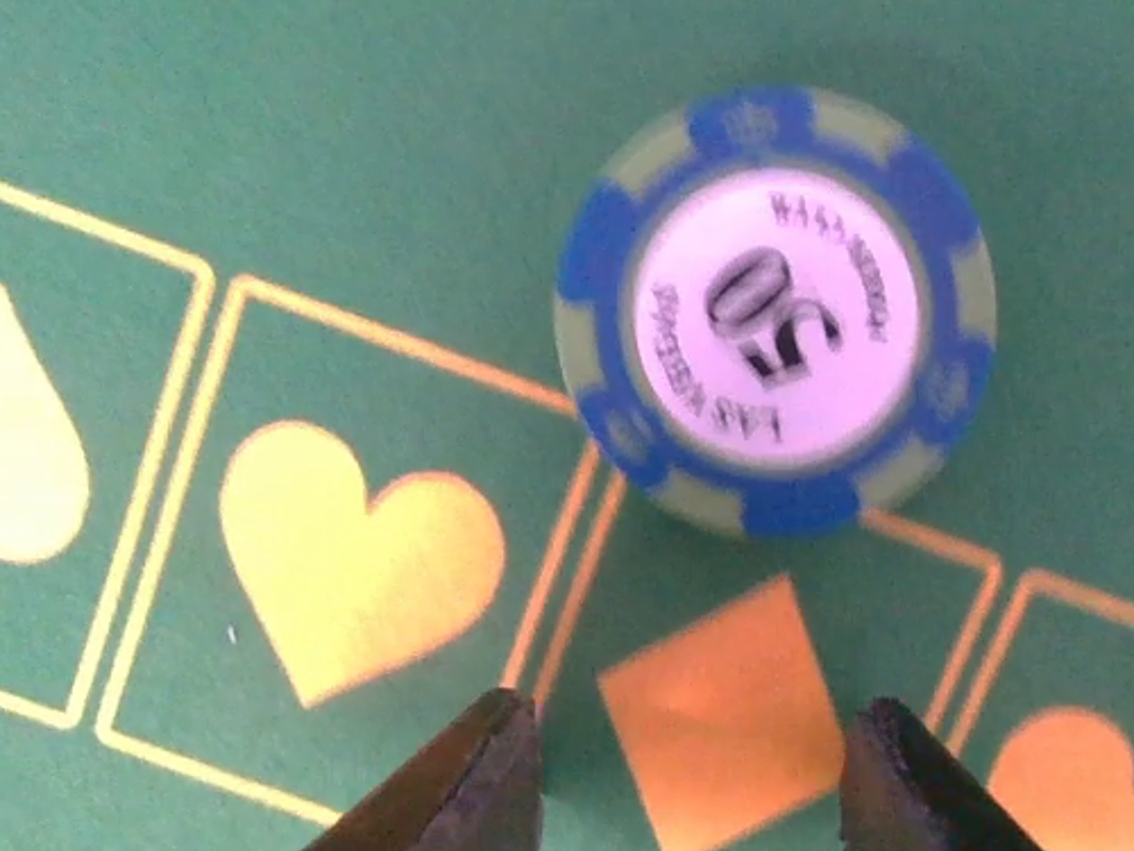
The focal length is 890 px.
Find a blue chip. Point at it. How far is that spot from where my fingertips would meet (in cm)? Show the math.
Where the fingertips would meet: at (700, 744), depth ≈ 9.5 cm
Blue chip: at (776, 293), depth ≈ 7.9 cm
Forward = object depth - fingertip depth = 7.9 - 9.5 = -1.6 cm
Right of the fingertips ≈ 0.7 cm
Down from the fingertips ≈ -4.6 cm
Distance = √(forward² + right² + down²) = √((-1.6)² + 0.7² + (-4.6)²) = 4.9 cm
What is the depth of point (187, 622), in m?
0.097
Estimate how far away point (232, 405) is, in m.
0.095
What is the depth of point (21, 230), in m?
0.093
